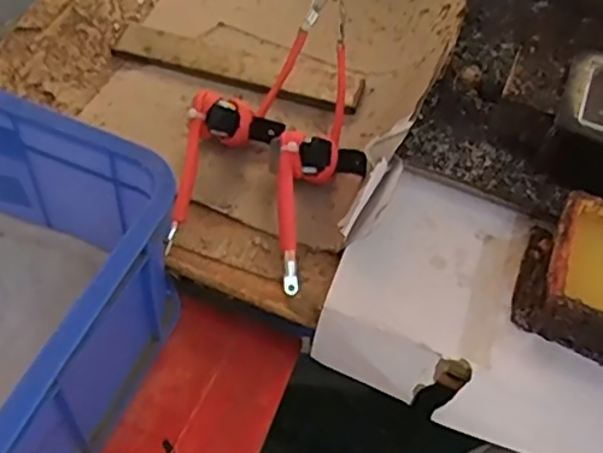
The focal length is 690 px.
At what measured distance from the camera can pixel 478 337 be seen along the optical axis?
61.9cm

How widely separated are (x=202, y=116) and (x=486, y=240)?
0.312 meters

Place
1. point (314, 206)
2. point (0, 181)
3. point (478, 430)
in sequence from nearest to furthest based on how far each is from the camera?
point (478, 430) → point (0, 181) → point (314, 206)

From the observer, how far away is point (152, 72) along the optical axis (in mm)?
832

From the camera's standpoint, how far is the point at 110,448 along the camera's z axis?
602mm

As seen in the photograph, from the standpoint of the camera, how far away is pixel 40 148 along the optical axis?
22.99 inches

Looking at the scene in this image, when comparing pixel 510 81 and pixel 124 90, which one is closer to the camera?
pixel 510 81

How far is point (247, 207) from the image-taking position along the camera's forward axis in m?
0.715

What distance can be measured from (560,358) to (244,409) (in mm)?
290

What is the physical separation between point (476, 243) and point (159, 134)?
366 millimetres

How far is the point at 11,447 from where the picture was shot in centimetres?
43.9

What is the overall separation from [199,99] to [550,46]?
50.2cm

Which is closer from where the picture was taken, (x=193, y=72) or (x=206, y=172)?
(x=206, y=172)

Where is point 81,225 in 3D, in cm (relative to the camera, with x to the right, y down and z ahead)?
(-21.0, -0.1, 66.1)

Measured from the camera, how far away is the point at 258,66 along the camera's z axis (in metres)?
0.840

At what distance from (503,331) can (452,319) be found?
0.047 metres

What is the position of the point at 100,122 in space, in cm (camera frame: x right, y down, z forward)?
(-22.4, -11.6, 77.4)

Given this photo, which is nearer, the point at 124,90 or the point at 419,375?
the point at 419,375

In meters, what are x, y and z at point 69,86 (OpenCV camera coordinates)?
(-0.268, -0.162, 0.801)

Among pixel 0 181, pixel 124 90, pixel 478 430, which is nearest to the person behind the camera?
pixel 478 430

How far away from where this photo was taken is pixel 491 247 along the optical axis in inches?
26.72

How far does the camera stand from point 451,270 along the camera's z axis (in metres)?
0.665

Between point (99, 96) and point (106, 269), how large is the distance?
1.209 feet
